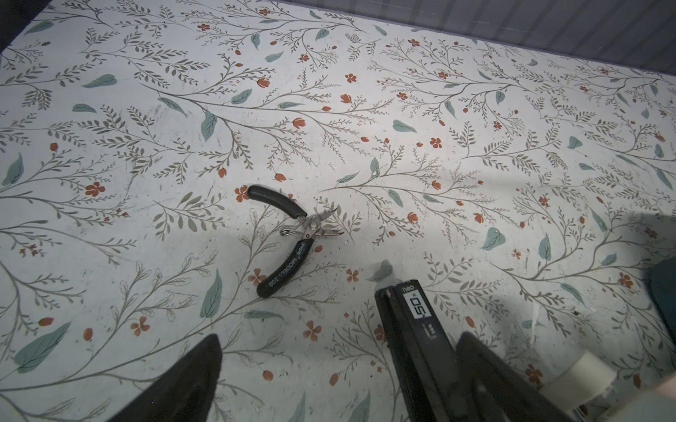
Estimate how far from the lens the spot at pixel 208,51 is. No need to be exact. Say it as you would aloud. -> thirty-one centimetres
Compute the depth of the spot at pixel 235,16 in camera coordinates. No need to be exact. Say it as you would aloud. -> thirty-five centimetres
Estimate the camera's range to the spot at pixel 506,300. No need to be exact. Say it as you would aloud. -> twenty-three centimetres
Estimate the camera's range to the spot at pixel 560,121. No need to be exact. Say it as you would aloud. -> thirty-six centimetres
